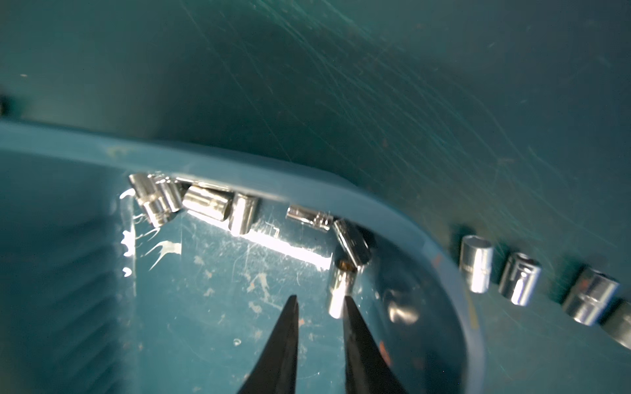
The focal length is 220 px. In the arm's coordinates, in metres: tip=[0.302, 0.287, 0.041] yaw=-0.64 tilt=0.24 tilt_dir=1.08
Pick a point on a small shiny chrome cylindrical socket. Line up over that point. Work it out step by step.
Small shiny chrome cylindrical socket: at (341, 287)
Where the gripper would land: (317, 280)
Gap right in the picture ≈ 0.013 m
Gap up in the picture ≈ 0.002 m
Picture right, in the arm's axes = (cos(yaw), sin(yaw)) = (cos(-0.64), sin(-0.64)) = (0.802, -0.597)
Picture up, in the arm's axes = (-sin(yaw), cos(yaw)) = (0.597, 0.802)
Move = gap right × picture right + gap up × picture up = 0.013 × (0.802, -0.597) + 0.002 × (0.597, 0.802) = (0.012, -0.006) m
New position = tip + move = (0.302, 0.287) + (0.012, -0.006) = (0.314, 0.281) m
Length of the move = √(0.012² + (-0.006)²) = 0.013 m
Lined up to begin with (within 0.02 m)? 0.013 < 0.02, so yes
